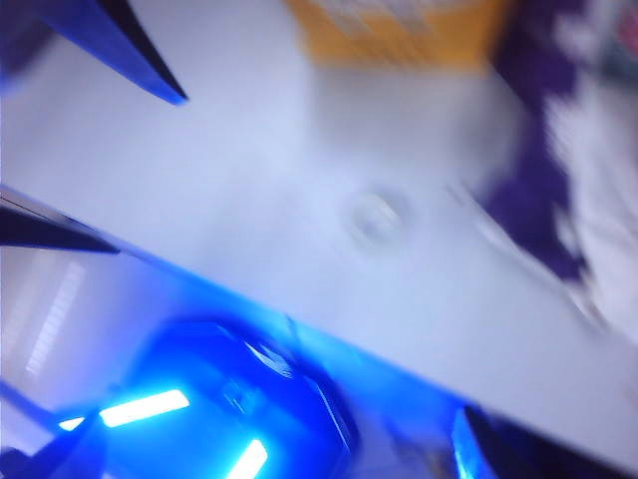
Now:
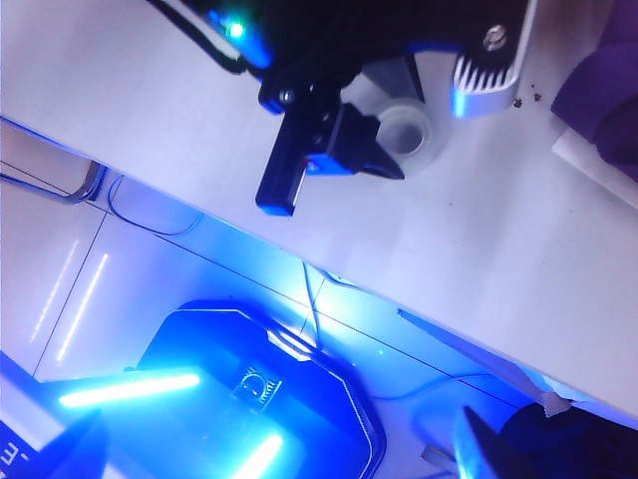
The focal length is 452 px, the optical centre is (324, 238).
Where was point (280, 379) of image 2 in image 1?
[262, 389]
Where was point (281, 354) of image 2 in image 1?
[262, 366]
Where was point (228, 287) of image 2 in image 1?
[209, 304]
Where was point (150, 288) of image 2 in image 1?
[132, 309]
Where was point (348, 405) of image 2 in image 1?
[326, 409]
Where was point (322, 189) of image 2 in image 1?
[297, 259]
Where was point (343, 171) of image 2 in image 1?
moved
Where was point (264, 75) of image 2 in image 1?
moved
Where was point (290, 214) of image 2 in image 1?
moved
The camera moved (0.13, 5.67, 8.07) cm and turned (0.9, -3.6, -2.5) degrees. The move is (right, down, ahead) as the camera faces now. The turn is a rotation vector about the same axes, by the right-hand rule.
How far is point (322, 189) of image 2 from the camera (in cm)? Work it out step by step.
Match in image 1: (297, 259)
Lens distortion: small
Without the rotation = (297, 259) rotated by (-0.9, 3.6, 2.5) degrees = (324, 265)
Shift in y = 265 - 189 = 76 px
Pixels from centre = 265 - 238 = 27 px
Depth = (focal length × move down - pixels from centre × move ahead) / shift = (452 × 5.67 - 27 × 8.07) / 76 = (2562.84 - 217.89) / 76 = 2344.95 / 76 = 30.9 cm
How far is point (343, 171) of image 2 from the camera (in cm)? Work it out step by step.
Match in image 1: it moved, so can't triangulate
Depth ≈ 20.6 cm
